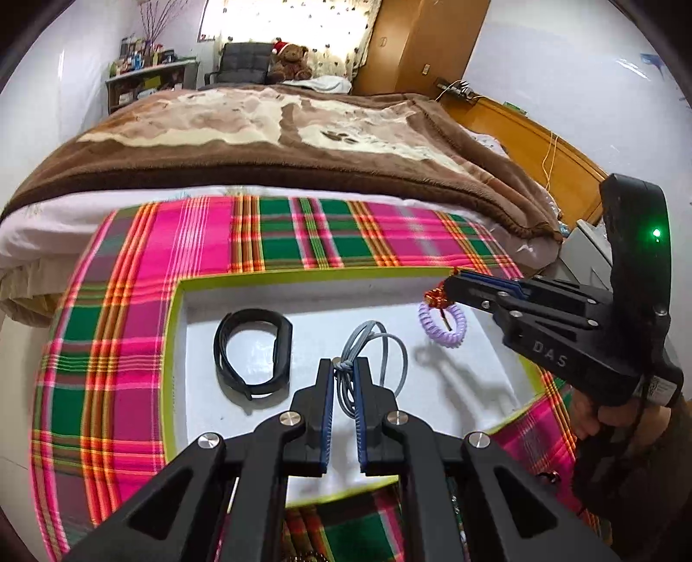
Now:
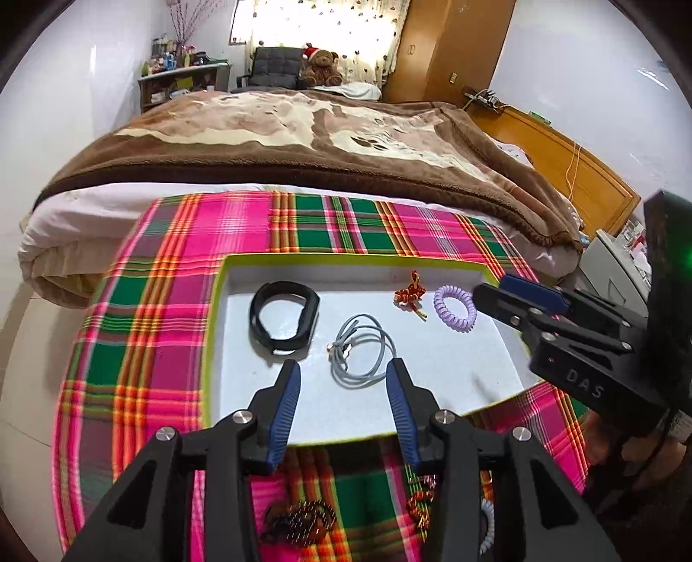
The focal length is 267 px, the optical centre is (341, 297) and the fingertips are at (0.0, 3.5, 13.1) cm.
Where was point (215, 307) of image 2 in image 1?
[170, 341]
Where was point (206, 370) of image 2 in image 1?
[164, 419]
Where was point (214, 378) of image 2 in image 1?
[176, 427]
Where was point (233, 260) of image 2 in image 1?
[188, 283]
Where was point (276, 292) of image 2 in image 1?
[241, 321]
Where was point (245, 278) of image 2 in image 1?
[204, 303]
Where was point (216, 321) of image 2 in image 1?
[173, 358]
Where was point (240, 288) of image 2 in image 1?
[199, 315]
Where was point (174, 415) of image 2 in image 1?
[143, 470]
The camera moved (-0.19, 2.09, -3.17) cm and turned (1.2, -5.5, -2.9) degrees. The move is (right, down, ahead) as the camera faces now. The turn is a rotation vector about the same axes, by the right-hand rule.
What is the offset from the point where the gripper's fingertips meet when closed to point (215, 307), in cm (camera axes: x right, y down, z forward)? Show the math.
Same point in image 1: (170, 341)
Lens distortion: too large to triangulate
Estimated depth ≈ 18.1 cm
Right of the camera ≈ -9.3 cm
Down from the camera ≈ 0.7 cm
Offset = (right, down, depth) - fingertips = (-9.3, 0.7, 18.1) - (0.0, 3.5, 13.1) = (-9.3, -2.8, 5.0) cm
Between the fingers? no
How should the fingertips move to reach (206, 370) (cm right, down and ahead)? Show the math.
Same point in image 1: (164, 419)
Lens distortion: too large to triangulate
Estimated depth ≈ 14.5 cm
Right of the camera ≈ -8.4 cm
Down from the camera ≈ 4.5 cm
Offset = (right, down, depth) - fingertips = (-8.4, 4.5, 14.5) - (0.0, 3.5, 13.1) = (-8.4, 1.0, 1.4) cm
Between the fingers? no
